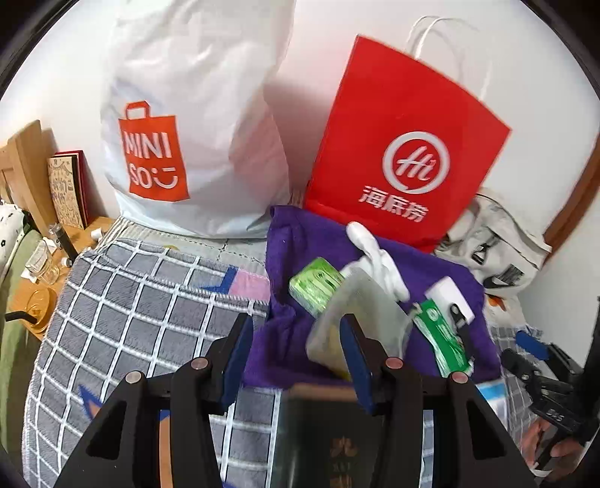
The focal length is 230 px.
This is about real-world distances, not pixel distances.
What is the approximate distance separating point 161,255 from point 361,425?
27.0 cm

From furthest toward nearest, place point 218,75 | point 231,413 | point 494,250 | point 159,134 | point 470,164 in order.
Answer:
point 494,250
point 470,164
point 231,413
point 159,134
point 218,75

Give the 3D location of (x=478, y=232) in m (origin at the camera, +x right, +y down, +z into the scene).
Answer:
(0.312, -0.050, 0.303)

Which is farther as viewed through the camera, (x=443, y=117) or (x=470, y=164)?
(x=470, y=164)

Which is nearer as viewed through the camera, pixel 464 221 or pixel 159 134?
pixel 159 134

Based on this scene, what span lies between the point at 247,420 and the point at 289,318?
0.11 metres

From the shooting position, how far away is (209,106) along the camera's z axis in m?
0.13

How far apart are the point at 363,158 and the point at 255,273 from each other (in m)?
0.18

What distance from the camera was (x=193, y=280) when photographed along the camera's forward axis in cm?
24.1

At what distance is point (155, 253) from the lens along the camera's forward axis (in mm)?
244

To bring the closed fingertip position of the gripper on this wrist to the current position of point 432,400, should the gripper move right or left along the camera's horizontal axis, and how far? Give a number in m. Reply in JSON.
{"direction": "right", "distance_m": 0.048}

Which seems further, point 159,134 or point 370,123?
point 370,123

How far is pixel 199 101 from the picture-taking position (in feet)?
0.42

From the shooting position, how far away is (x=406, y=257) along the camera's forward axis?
318 mm

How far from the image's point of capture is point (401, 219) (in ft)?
0.96

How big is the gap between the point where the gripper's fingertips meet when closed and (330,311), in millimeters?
68

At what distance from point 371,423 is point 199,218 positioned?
25.4 centimetres

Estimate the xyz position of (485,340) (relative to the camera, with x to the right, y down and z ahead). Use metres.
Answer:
(0.289, 0.121, 0.247)

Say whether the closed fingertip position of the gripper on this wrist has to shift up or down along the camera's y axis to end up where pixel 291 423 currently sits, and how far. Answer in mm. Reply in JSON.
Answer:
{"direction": "down", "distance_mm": 78}

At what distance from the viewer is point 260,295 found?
252 mm

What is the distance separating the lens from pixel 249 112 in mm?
151

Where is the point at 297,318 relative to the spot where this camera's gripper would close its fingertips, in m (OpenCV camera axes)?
(0.001, 0.027, 0.110)

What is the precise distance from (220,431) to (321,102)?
41.3cm

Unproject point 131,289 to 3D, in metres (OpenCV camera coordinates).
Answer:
(-0.184, 0.032, 0.209)

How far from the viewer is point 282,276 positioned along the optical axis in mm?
237

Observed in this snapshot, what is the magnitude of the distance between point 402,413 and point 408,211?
0.923ft

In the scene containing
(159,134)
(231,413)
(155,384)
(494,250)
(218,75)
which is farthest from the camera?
(494,250)
